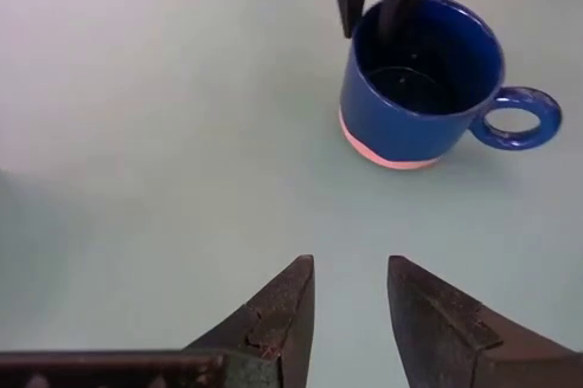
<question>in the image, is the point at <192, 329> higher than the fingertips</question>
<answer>No.</answer>
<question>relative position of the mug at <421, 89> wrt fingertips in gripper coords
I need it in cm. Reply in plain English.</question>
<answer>About 7.6 cm to the right, 3.7 cm up and 23.9 cm forward.</answer>
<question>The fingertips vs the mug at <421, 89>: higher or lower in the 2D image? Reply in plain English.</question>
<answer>In the 2D image, the fingertips appear lower than the mug at <421, 89>.</answer>
